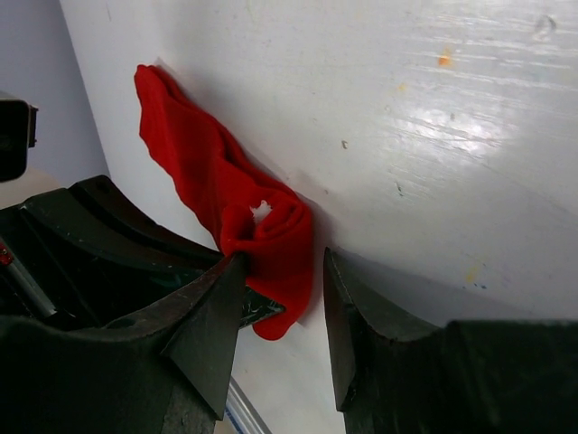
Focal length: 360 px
Between point (x=215, y=58) and point (x=560, y=203), which is nearer the lens?
point (x=560, y=203)
Between point (x=65, y=13) and point (x=551, y=53), which is nearer the lens?
point (x=551, y=53)
Between point (x=211, y=22) and point (x=363, y=146), which is nearer the lens?
point (x=363, y=146)
the depth at point (x=415, y=209)?
10.6 centimeters
dist point (x=551, y=53) to point (x=215, y=58)?
14.5 centimeters
